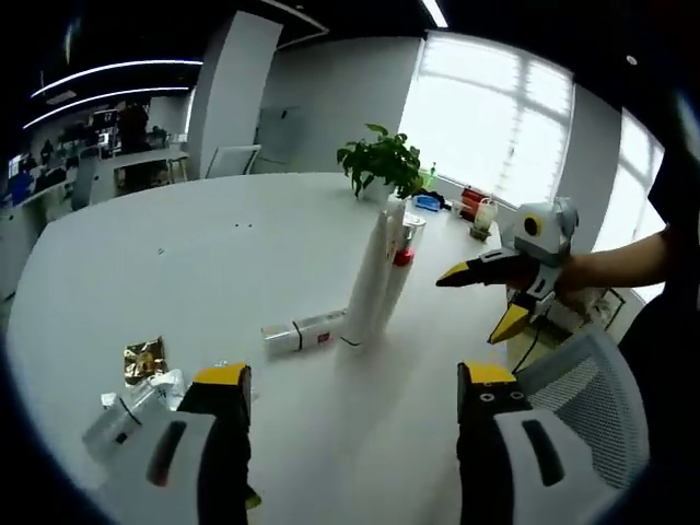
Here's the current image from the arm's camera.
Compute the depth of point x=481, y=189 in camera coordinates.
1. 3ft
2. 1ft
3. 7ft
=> 3
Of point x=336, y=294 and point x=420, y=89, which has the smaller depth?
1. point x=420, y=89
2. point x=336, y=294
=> 2
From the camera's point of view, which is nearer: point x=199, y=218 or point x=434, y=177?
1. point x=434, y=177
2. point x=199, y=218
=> 2
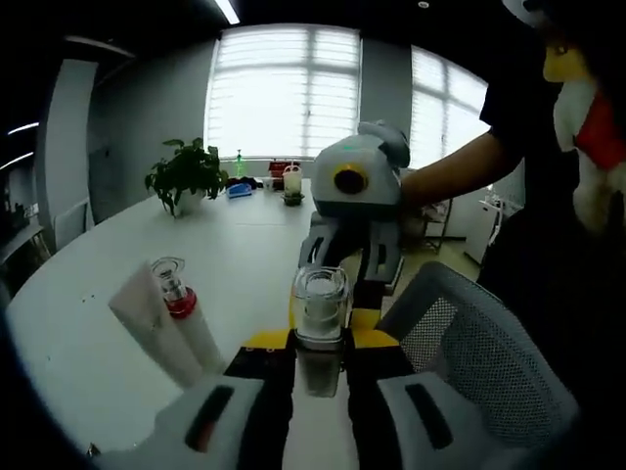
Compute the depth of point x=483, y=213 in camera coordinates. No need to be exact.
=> 6ft.
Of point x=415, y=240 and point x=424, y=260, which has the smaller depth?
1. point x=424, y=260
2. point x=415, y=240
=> 1
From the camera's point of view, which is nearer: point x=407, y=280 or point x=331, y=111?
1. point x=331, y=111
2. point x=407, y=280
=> 2
